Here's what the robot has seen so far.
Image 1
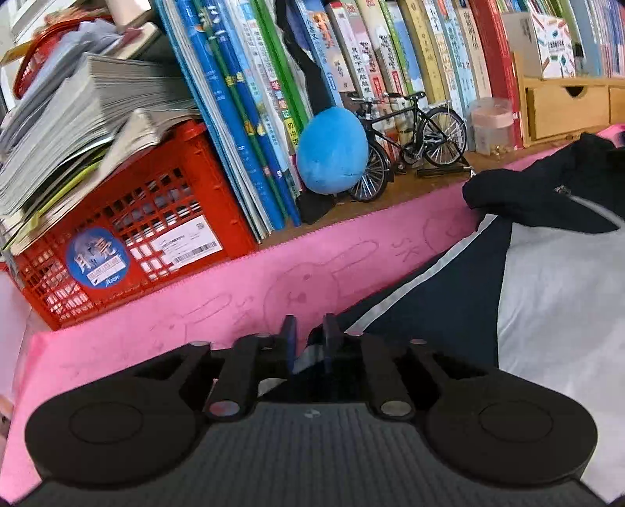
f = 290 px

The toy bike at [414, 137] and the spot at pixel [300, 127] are 4.7 inches apart.
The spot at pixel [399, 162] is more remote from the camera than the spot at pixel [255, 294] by 2.8 inches.
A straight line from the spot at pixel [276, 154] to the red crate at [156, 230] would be 5.4 inches long.
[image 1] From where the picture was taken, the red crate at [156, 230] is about 10.2 inches away.
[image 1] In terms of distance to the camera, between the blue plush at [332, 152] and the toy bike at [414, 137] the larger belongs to the toy bike.
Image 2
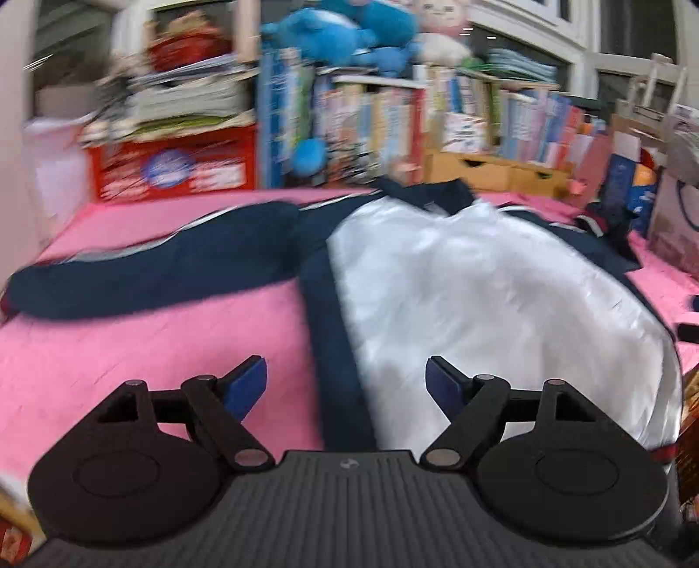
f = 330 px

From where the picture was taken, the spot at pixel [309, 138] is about 23.8 inches away.
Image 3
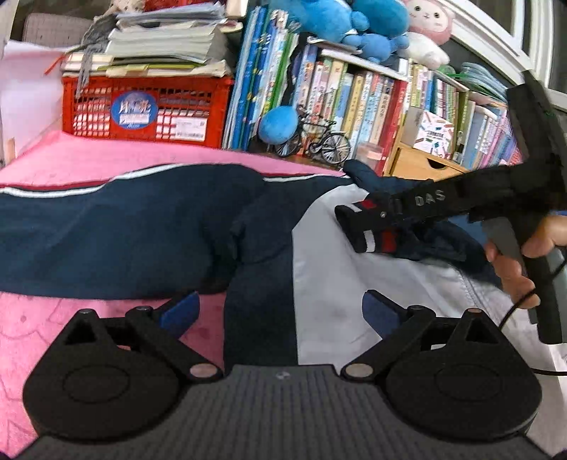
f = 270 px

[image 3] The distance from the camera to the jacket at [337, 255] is 8.7 inches.
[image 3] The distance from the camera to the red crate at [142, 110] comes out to 16.1 inches.
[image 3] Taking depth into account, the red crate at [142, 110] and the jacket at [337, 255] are 17.1 inches apart.
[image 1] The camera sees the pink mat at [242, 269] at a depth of 10.1 inches.
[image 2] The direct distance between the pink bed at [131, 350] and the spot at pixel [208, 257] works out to 5.6 inches.
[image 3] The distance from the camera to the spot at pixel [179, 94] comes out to 16.0 inches.
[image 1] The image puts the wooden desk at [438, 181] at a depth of 11.0 inches.
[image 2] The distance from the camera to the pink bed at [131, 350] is 8.8 inches.
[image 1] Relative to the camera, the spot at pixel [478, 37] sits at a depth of 9.2 inches.
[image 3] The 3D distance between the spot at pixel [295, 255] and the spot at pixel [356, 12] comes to 20.8 inches.
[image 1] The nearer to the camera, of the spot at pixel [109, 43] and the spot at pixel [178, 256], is the spot at pixel [109, 43].
